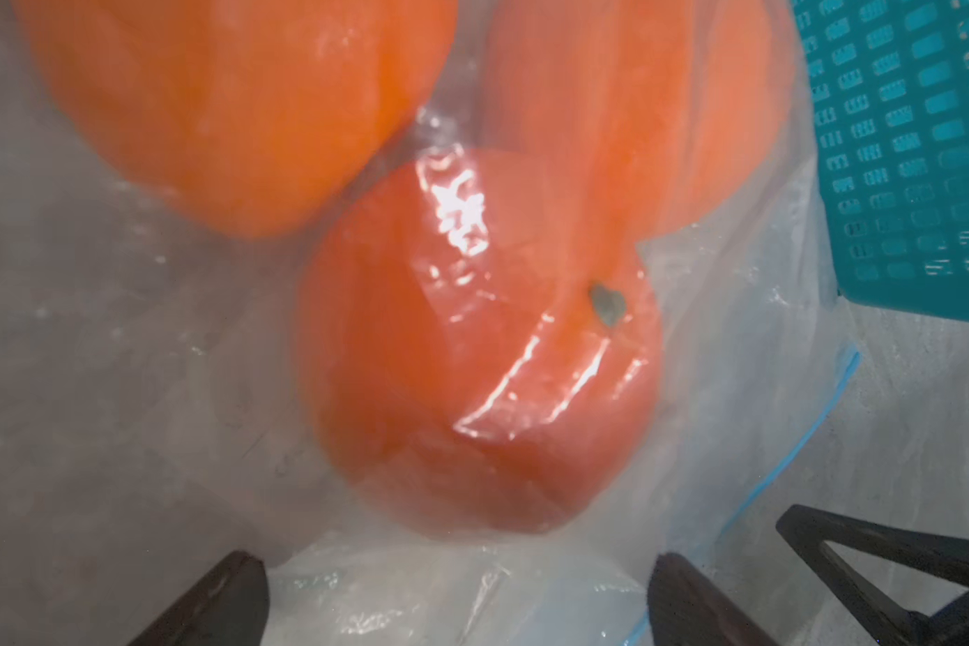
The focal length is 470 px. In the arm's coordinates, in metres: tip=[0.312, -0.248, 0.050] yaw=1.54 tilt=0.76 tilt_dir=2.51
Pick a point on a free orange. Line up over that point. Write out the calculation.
Free orange: at (236, 1)
Going straight down, the gripper lands at: (393, 509)
Offset right in the image ≈ -0.048 m
Offset up in the image ≈ 0.083 m
Image right, in the arm's axes = (cos(yaw), sin(yaw)) = (cos(1.54), sin(1.54)) = (0.031, 1.000)
Image up, in the arm's axes = (-sin(yaw), cos(yaw)) = (-1.000, 0.031)
Move = offset right * image right + offset up * image up = -0.048 * (0.031, 1.000) + 0.083 * (-1.000, 0.031) = (-0.084, -0.045) m
New position = tip + move = (0.312, -0.248) + (-0.084, -0.045) = (0.228, -0.293) m
Distance to move = sqrt((-0.084)^2 + (-0.045)^2) = 0.095 m
Lined up to begin with (within 0.02 m)? 0.095 >= 0.02, so no
